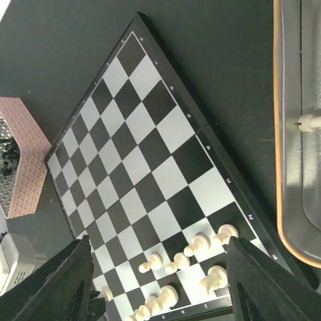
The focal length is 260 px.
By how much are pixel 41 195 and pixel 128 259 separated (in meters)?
0.264

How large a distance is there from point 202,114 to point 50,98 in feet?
0.974

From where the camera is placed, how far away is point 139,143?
26.9 cm

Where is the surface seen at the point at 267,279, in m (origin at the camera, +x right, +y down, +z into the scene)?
(0.026, 0.028, 0.063)

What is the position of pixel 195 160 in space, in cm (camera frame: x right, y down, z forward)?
(3.0, 0.0, 22.7)

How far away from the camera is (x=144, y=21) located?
0.835ft

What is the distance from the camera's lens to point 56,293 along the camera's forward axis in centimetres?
6.3

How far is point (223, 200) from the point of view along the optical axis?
21.2cm

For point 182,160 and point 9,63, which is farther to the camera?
point 9,63

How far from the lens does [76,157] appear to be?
0.353 metres

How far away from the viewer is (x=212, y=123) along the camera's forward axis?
8.71 inches

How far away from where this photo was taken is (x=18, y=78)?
1.655ft

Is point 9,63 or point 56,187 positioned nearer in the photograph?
point 56,187

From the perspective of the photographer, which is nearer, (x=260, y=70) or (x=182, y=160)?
(x=260, y=70)

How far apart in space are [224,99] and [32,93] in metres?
0.382

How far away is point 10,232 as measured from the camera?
2.030 feet

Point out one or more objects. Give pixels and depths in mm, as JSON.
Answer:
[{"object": "board", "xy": [141, 134], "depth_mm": 266}]

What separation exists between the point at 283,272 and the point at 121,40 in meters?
0.269
